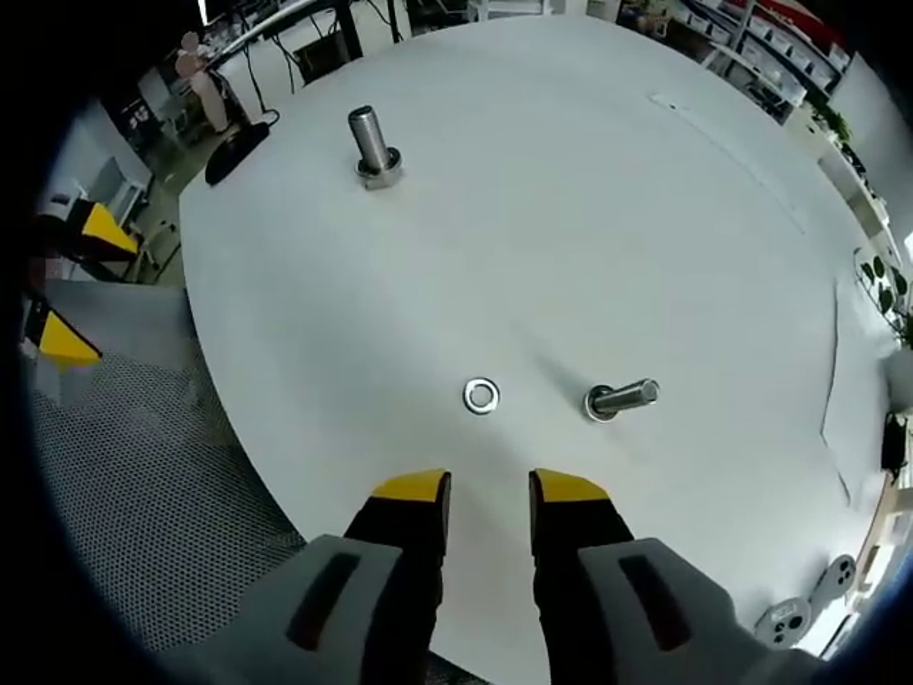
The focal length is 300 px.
Q: Tell me if the small steel washer @ 474,384 would slide into a 0.88 cm opening without touching the sides.
[1] Yes [2] No
A: [2]
Q: How far back from the lens is the small steel washer @ 474,384?
[1] 16 cm [2] 34 cm
A: [1]
